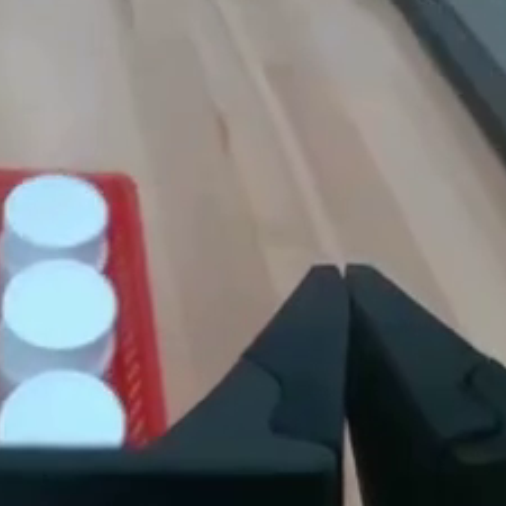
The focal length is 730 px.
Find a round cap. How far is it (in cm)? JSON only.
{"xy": [61, 410], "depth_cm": 20.4}
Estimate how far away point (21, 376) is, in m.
0.221
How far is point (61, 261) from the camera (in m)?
0.240
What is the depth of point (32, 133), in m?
0.383
